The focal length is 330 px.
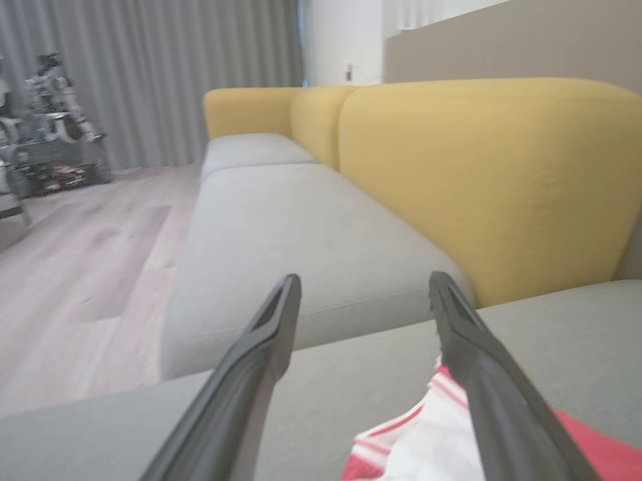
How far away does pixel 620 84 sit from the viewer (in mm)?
596

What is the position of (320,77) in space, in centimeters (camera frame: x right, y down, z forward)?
(0.4, -135.6, 277.8)

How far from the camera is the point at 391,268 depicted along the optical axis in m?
0.602

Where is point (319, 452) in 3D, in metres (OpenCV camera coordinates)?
(-0.002, 0.179, 0.267)

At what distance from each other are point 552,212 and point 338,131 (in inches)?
45.96

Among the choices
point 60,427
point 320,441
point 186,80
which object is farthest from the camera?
point 186,80

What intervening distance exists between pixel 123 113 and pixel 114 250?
2111 mm

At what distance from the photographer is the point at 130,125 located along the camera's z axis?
10.530 feet

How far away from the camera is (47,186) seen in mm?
2591

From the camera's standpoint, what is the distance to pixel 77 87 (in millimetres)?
3009

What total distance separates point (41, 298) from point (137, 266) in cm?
32.5

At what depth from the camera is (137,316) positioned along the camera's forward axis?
113.2 centimetres

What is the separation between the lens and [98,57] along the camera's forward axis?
297.3cm

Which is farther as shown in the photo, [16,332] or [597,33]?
[16,332]

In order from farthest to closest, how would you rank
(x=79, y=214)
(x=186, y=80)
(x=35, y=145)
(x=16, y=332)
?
(x=186, y=80), (x=35, y=145), (x=79, y=214), (x=16, y=332)

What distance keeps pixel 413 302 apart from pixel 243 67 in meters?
3.336

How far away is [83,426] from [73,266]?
1.409m

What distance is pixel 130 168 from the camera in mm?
3334

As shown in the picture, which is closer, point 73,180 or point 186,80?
point 73,180

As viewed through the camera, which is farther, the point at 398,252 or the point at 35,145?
the point at 35,145

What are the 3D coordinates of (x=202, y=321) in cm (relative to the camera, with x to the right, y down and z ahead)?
(-17.9, 12.4, 52.1)

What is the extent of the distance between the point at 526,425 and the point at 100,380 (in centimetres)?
108.6

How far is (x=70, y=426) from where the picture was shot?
333mm
